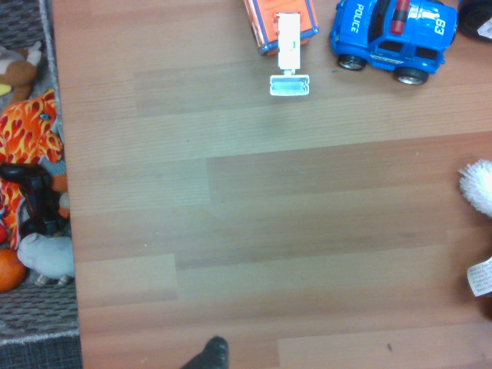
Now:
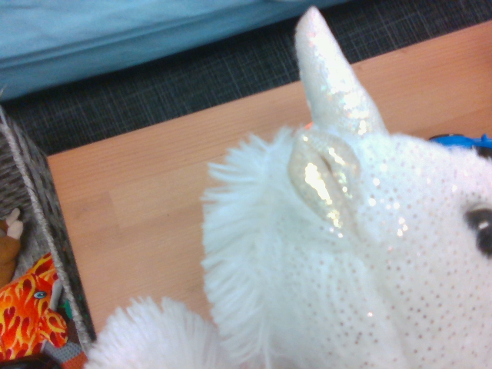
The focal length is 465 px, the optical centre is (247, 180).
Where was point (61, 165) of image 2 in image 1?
out of view
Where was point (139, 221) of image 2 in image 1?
[114, 32]
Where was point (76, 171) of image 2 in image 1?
out of view
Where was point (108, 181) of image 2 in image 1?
out of view
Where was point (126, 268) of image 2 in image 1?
[97, 67]
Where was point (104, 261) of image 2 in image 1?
[81, 57]
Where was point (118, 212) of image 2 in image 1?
[100, 21]
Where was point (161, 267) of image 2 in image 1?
[125, 73]
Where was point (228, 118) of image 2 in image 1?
out of view
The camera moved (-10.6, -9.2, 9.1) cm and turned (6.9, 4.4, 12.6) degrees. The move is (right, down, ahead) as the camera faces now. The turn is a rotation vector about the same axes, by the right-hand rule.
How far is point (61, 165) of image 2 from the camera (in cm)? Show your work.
In image 1: out of view, so can't triangulate
Depth ≈ 39.8 cm
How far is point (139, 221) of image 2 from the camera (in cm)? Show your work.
In image 1: (114, 32)
Lens distortion: small
Corrected for the turn = (114, 32) rotated by (-6.9, -4.4, -12.6) degrees = (55, 124)
Shift in y = 124 - 221 = -97 px
Pixels from centre = 124 - 180 = -56 px
Depth = (focal length · move down - pixels from centre · move ahead) / shift = (465 · (-9.2) - (-56) · 9.1) / (-97) = (-4278 - (-509.6)) / (-97) = -3768.4 / (-97) = 38.8 cm
